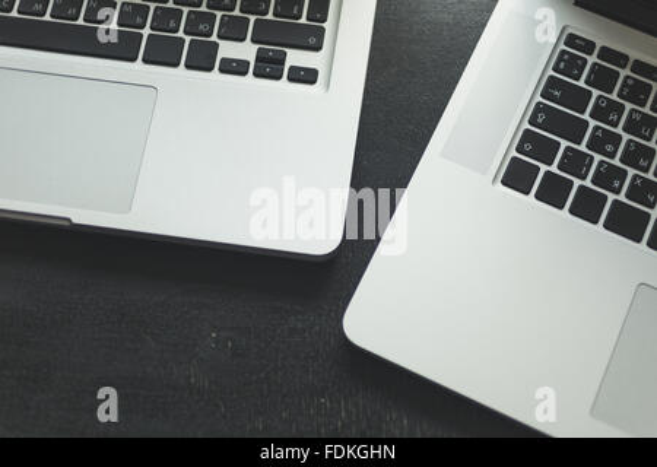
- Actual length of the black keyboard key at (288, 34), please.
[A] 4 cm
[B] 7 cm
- [A] 4 cm
